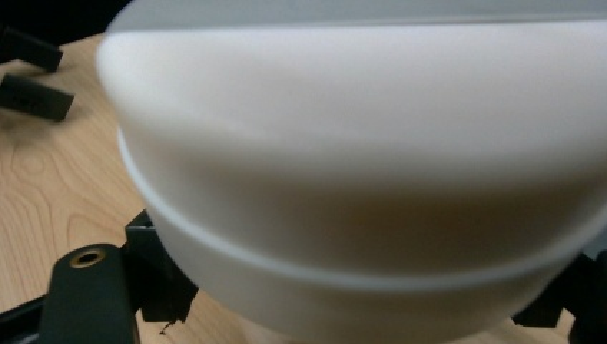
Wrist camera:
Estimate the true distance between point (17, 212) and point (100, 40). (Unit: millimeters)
About 252 mm.
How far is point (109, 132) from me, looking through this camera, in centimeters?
About 23.2 cm.
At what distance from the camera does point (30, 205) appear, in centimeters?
About 18.3 cm.
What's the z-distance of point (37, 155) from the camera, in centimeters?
About 21.4 cm.
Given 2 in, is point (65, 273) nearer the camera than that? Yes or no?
No.
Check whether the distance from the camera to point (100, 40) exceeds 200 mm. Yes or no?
Yes.
